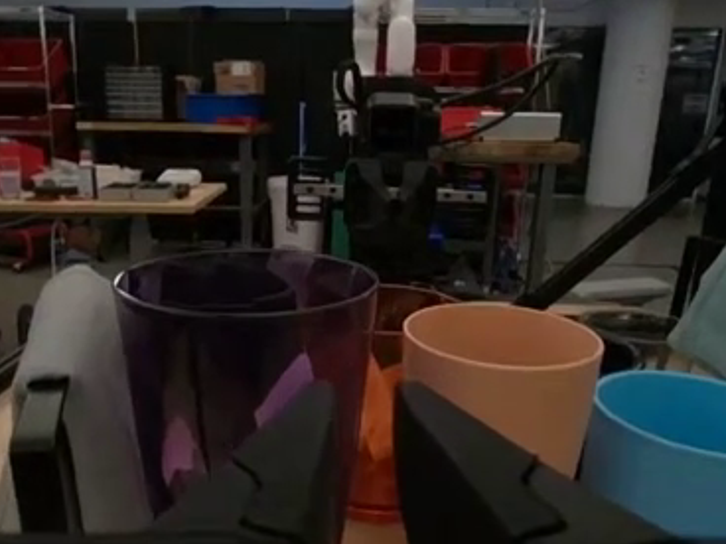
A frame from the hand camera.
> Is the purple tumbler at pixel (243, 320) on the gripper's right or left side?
Left, I think.
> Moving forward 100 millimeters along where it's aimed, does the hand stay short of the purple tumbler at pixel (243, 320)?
nope
